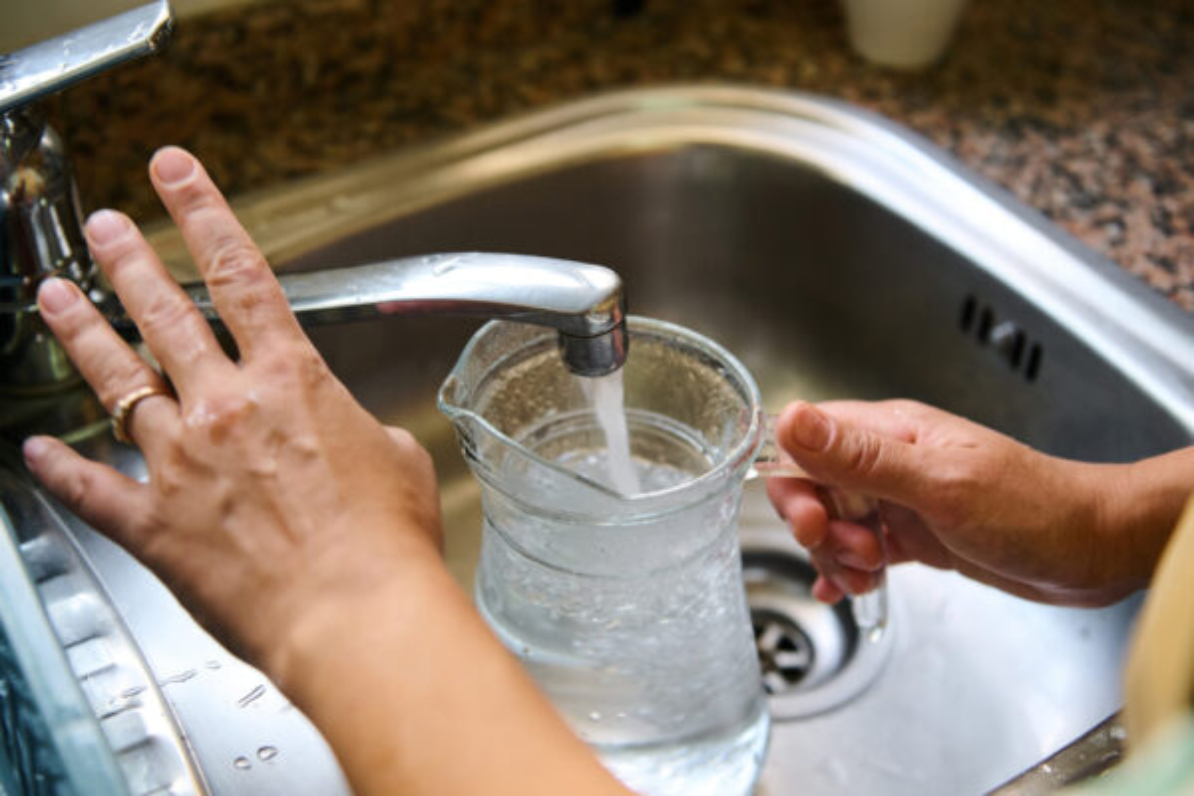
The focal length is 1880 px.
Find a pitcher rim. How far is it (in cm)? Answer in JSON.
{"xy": [590, 482], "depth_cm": 62.7}
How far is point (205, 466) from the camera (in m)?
0.599
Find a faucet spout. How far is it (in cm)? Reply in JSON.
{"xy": [468, 297], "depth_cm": 63.8}
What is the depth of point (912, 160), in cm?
91.5
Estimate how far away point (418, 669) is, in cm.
56.6
